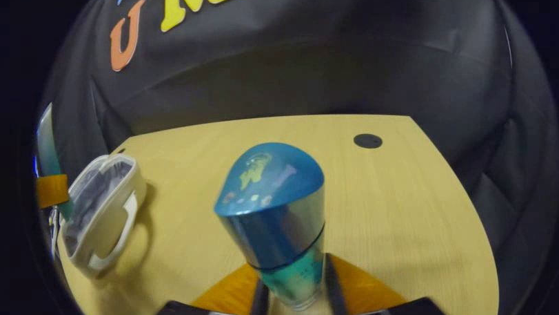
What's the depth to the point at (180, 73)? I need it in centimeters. 60.8 cm.
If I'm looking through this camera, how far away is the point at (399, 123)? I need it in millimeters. Roughly 475 mm.
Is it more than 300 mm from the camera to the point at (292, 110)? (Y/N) Y
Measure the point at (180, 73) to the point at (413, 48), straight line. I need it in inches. They're about 25.5 in apart.
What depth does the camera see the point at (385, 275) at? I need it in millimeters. The depth is 179 mm.
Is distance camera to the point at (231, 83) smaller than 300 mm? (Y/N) N
